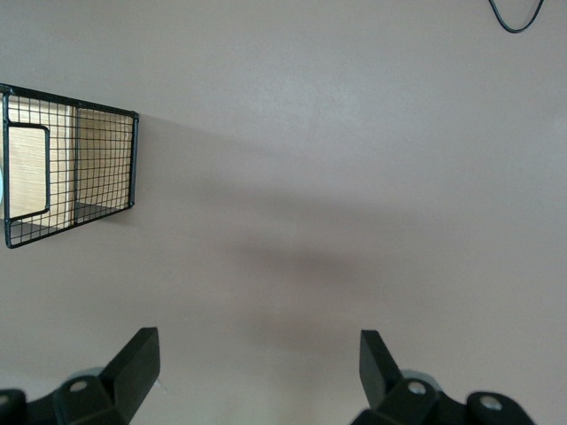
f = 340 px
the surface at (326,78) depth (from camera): 520 mm
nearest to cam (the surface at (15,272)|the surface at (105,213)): The surface at (105,213)
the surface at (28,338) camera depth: 647 mm
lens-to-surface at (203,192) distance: 568 mm
